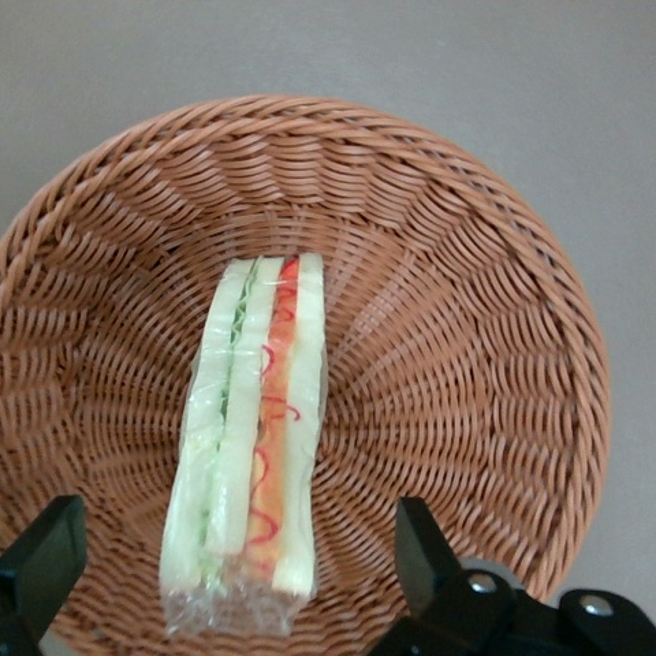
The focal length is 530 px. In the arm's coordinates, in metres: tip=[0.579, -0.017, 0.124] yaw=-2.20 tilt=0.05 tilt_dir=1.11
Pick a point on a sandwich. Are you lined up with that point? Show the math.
Sandwich: at (250, 440)
Spot straight below the gripper: (248, 487)
Gap right in the image ≈ -0.001 m
Gap up in the image ≈ 0.010 m
Image right, in the arm's axes = (cos(yaw), sin(yaw)) = (cos(-2.20), sin(-2.20)) = (-0.589, -0.808)
Image up, in the arm's axes = (-sin(yaw), cos(yaw)) = (0.808, -0.589)
Move = gap right · image right + gap up · image up = -0.001 · (-0.589, -0.808) + 0.010 · (0.808, -0.589) = (0.009, -0.005) m
Goal = tip + move = (0.579, -0.017) + (0.009, -0.005) = (0.588, -0.022) m
Length of the move = √(0.009² + (-0.005)²) = 0.010 m
Lined up (within 0.02 m)? 0.010 < 0.02, so yes
